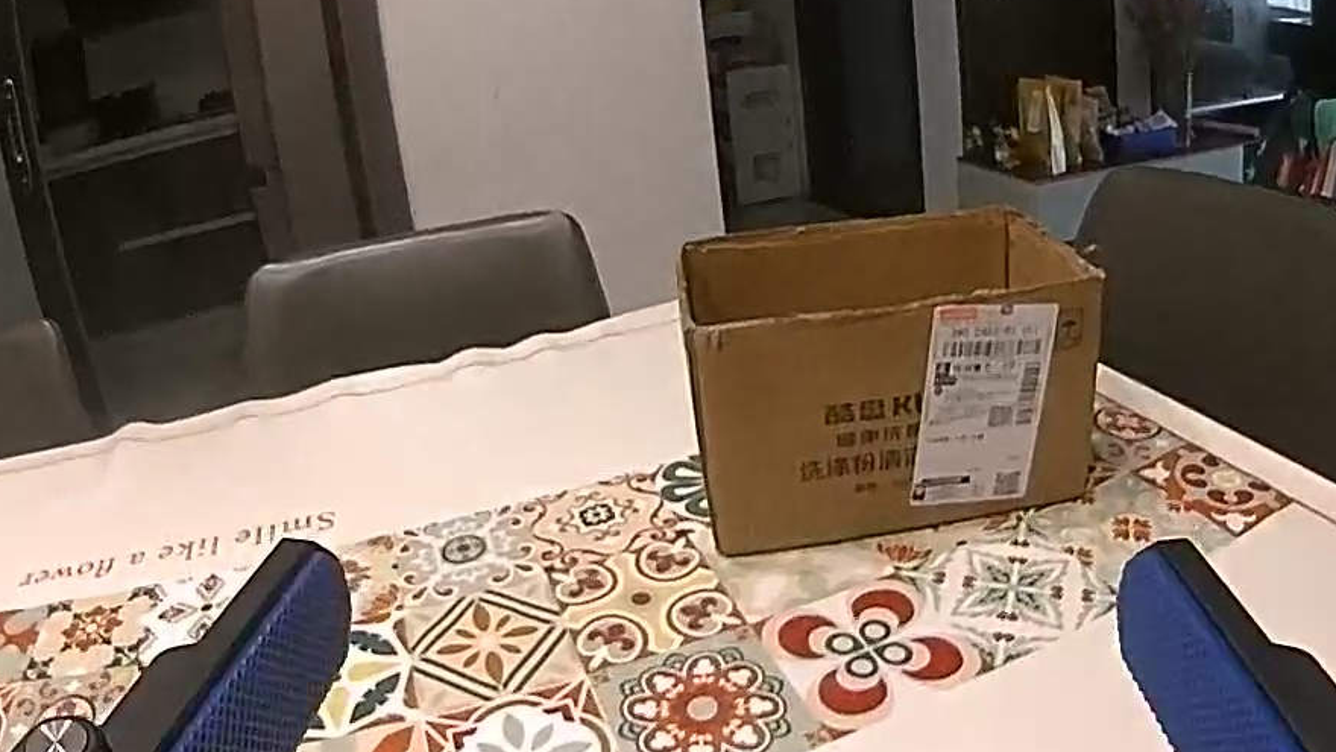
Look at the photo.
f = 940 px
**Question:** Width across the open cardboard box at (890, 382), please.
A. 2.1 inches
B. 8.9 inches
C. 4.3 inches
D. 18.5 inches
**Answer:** B.

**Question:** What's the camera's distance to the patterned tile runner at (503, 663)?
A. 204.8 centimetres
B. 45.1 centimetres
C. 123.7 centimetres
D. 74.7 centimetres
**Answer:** B.

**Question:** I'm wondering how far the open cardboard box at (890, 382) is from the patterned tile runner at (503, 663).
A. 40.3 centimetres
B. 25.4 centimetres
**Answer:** B.

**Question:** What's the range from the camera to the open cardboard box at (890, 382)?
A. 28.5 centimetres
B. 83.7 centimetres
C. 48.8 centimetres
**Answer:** C.

